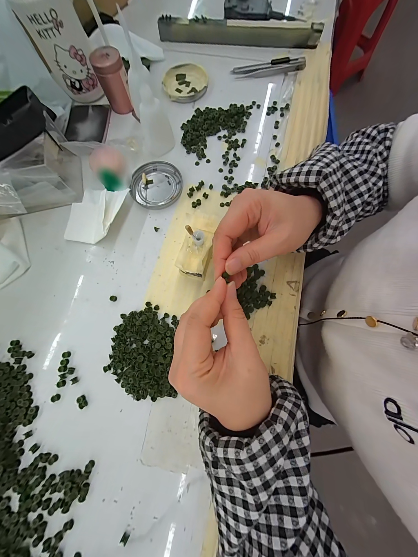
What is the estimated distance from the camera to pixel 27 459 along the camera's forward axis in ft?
0.702

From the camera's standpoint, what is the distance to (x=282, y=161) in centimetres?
29.7

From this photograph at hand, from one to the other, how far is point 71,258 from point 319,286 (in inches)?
15.21

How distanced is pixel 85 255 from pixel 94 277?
0.120ft

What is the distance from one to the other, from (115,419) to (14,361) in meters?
0.147

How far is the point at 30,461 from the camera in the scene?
21.2 centimetres

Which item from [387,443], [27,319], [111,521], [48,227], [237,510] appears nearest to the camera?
[237,510]

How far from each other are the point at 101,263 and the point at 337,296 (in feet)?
1.037

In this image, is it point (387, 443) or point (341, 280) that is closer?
point (387, 443)

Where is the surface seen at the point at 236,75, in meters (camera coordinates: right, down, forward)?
(0.049, -0.367, 0.346)

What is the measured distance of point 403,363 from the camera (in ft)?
0.518

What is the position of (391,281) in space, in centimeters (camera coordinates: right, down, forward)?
(17.6, 0.3, 18.4)

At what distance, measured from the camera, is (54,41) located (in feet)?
0.875

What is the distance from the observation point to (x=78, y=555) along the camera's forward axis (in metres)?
0.194

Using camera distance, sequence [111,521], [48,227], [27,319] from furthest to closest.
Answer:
[48,227], [27,319], [111,521]

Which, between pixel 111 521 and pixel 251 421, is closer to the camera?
pixel 251 421

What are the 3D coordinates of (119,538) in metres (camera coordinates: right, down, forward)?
(-0.091, 0.264, 0.195)

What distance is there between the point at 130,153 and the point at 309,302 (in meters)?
0.373

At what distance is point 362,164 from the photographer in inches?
9.62

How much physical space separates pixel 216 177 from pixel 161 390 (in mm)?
303

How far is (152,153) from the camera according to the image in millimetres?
302

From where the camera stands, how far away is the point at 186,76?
350 mm
